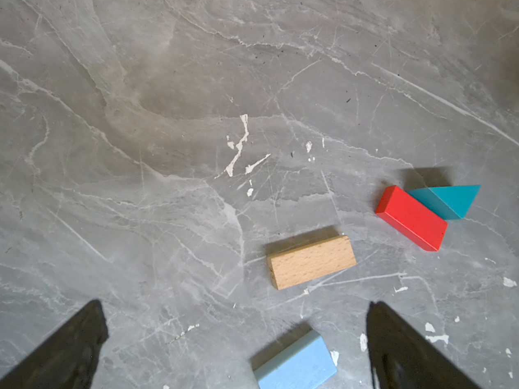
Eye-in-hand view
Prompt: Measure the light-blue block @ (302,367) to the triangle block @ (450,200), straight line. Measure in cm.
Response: 18.7

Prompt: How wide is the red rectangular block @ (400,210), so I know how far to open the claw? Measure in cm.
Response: 3.2

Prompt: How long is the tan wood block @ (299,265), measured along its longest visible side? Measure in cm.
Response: 7.5

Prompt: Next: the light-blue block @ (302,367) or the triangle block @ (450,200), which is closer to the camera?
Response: light-blue block

